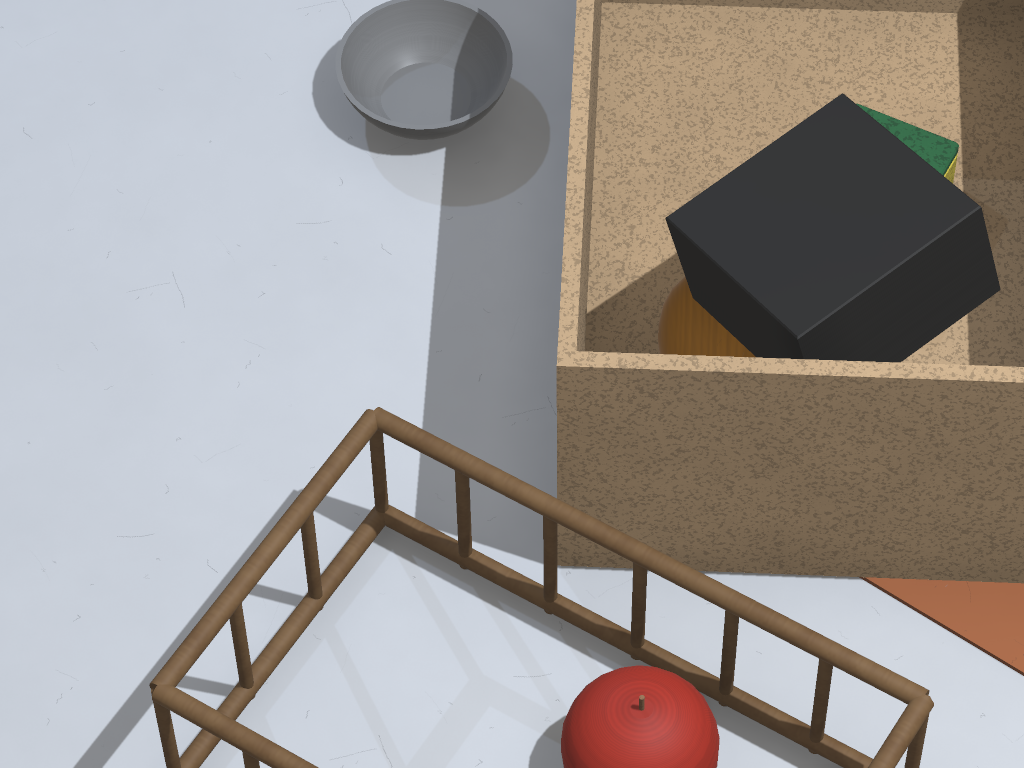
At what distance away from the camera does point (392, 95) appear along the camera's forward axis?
70.55 inches

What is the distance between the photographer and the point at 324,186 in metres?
1.761

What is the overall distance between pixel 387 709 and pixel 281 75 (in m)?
0.409

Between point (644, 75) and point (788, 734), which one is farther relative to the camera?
point (644, 75)

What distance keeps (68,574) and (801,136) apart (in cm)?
42.2

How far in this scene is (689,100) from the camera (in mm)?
1785

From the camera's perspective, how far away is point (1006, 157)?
5.770ft

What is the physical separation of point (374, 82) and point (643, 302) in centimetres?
20.9

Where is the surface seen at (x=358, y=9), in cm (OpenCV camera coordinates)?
(-8.6, -21.1, 183.4)

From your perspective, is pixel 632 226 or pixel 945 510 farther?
pixel 632 226

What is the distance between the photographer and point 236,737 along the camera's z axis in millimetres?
1456

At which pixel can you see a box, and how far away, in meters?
[835, 245], 1.533 meters

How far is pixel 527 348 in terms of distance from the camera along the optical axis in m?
1.696

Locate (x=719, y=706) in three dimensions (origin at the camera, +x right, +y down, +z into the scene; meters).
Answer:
(0.100, 0.156, 1.572)

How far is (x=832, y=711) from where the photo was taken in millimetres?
1569

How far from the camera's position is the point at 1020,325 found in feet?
5.557

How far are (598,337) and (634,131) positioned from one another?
140mm
